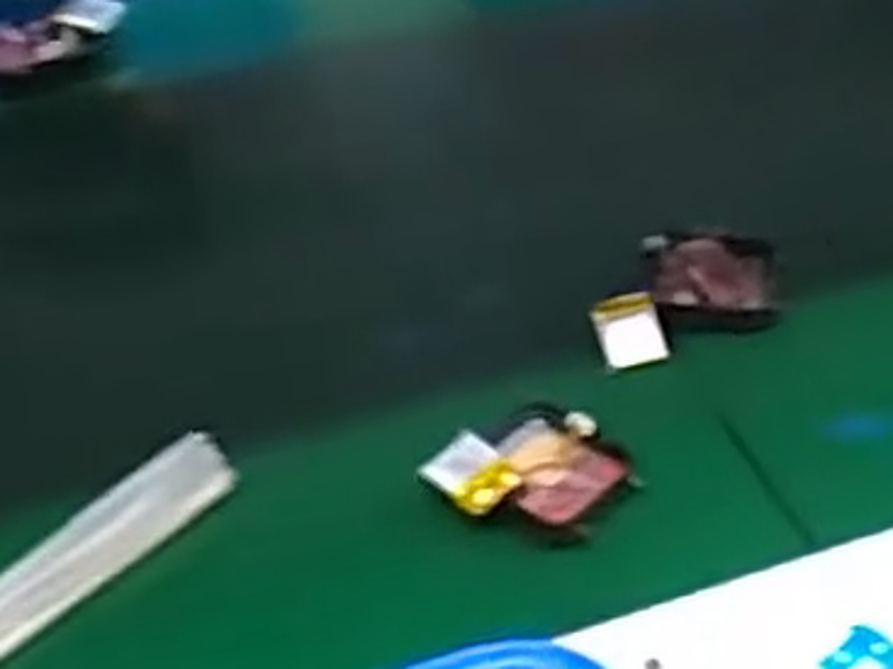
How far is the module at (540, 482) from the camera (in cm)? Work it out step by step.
Endpoints: (417, 473), (636, 473)
Physical size ≈ 6.1 cm
Size in the image = 636 - 417 = 219 px
Focal length ≈ 1580 px
Distance from the camera = focal length × physical size / size in the image = 1580 × 6.1 / 219 = 44.0 cm
